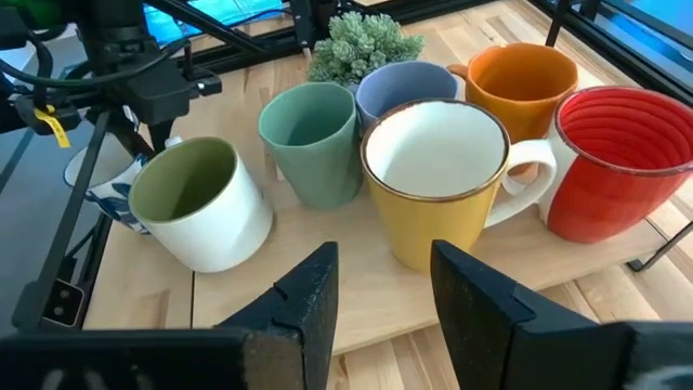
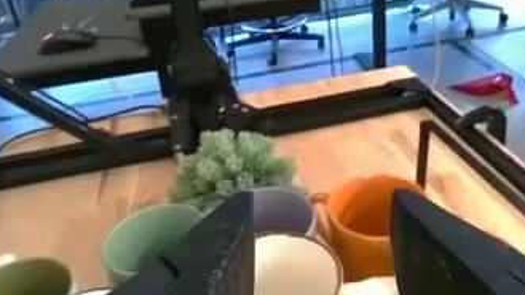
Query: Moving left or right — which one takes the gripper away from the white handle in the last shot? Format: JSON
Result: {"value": "left"}
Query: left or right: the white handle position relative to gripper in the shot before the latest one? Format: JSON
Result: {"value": "right"}
